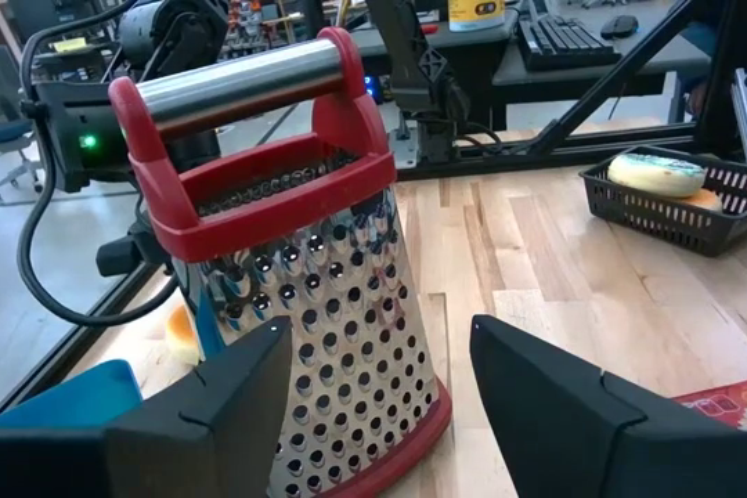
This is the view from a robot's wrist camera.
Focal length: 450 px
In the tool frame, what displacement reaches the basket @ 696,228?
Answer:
31.7 cm to the right / 6.4 cm down / 29.9 cm forward.
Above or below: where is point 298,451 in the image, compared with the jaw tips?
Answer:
Below.
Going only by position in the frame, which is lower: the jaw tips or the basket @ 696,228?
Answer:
The jaw tips.
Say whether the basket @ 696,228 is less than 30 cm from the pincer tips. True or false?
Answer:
False.
